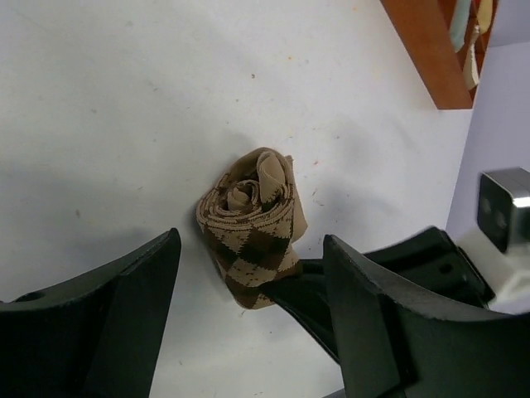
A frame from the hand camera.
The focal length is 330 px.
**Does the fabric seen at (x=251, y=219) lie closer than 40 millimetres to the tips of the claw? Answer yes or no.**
Yes.

